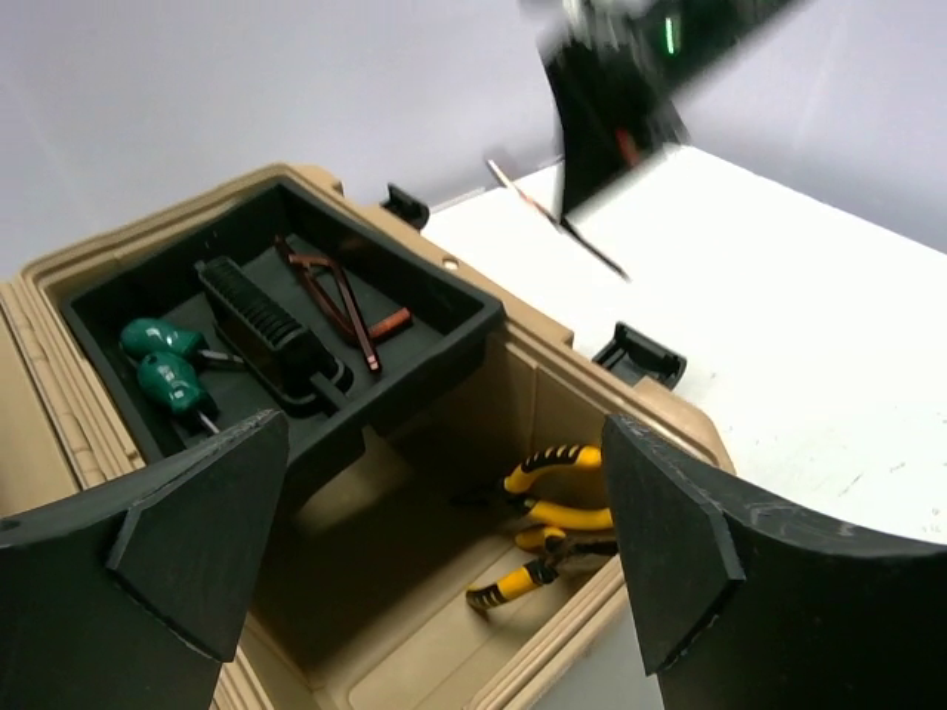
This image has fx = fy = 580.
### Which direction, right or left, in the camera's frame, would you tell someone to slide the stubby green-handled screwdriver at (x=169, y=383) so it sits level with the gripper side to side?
Right.

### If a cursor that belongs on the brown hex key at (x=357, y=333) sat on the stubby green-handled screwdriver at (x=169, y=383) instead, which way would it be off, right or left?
Left.

